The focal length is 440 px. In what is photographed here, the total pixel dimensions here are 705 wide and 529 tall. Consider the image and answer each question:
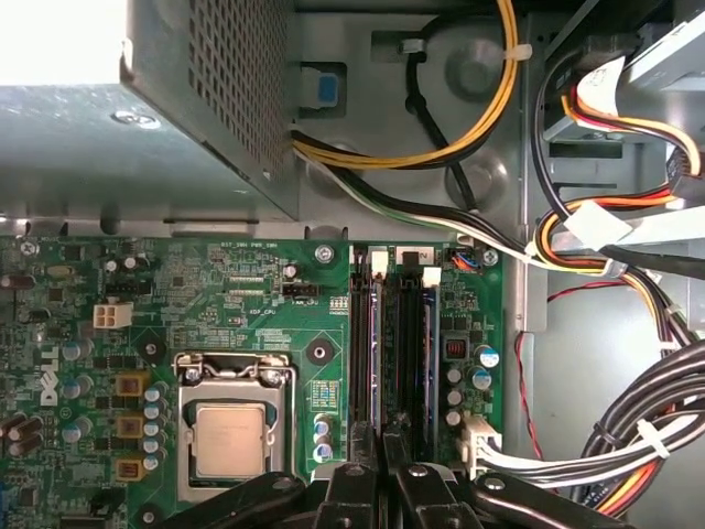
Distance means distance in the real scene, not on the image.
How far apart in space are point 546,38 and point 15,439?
0.957 feet

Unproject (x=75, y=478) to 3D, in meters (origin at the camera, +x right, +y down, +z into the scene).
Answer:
(-0.123, 0.093, 0.192)

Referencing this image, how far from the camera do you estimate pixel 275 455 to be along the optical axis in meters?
0.187

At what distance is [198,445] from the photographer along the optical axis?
187 mm

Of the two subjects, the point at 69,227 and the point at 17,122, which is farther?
the point at 69,227

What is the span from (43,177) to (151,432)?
0.118 metres

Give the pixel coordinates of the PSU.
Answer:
(210,89)

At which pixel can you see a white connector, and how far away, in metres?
(476, 435), 0.169 metres

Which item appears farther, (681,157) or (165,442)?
(165,442)

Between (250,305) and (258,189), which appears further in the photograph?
(250,305)

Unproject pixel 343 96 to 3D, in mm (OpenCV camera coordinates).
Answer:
(-4, -81, 203)

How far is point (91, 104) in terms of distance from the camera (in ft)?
0.191

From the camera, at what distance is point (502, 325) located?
0.198 meters

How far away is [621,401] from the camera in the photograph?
0.146 meters

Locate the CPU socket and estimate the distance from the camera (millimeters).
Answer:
(232,431), 187 millimeters

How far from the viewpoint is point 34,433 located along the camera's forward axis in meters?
0.191

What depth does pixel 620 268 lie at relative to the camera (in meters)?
0.159

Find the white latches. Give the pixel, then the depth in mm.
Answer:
(380, 261), 174 mm

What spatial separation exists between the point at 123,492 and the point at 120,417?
0.118ft

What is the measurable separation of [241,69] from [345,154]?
0.239 ft

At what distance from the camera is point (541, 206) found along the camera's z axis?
0.195 meters
